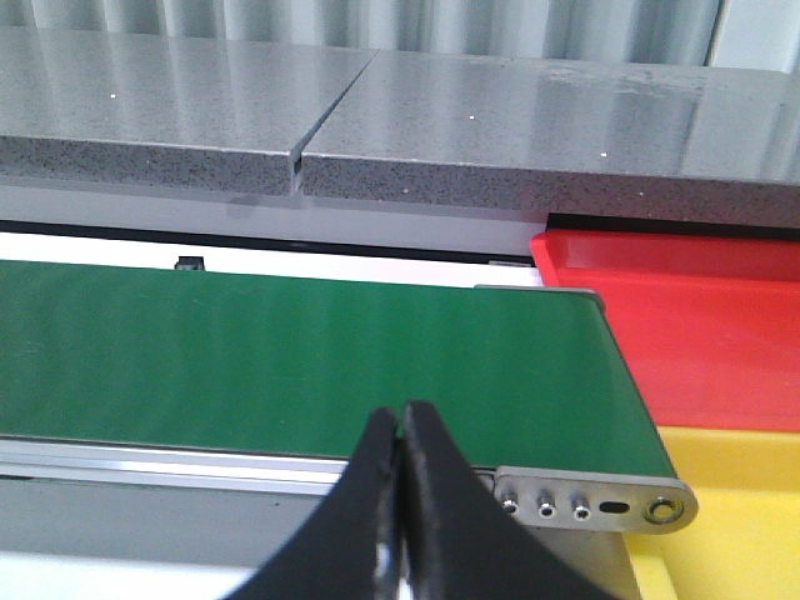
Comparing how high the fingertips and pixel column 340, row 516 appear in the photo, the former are higher.
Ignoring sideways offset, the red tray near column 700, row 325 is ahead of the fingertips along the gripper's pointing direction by 13.5 inches.
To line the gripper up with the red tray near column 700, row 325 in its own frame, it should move 9.1 inches right and 5.0 inches down.
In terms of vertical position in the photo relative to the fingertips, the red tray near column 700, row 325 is further up.
